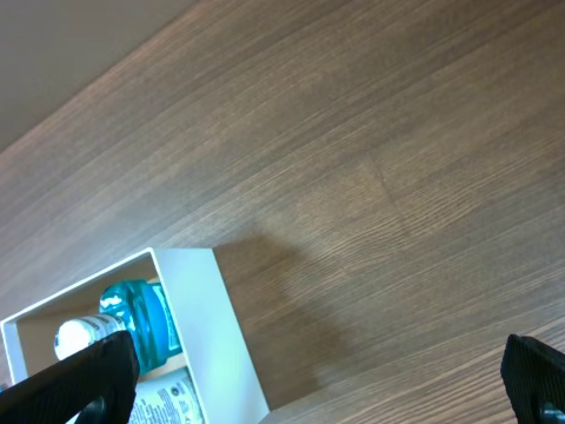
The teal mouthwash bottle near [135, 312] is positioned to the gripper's left.
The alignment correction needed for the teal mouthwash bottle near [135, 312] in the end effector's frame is 0.154 m left and 0.127 m down.
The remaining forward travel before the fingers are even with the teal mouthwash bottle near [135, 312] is 0.167 m.
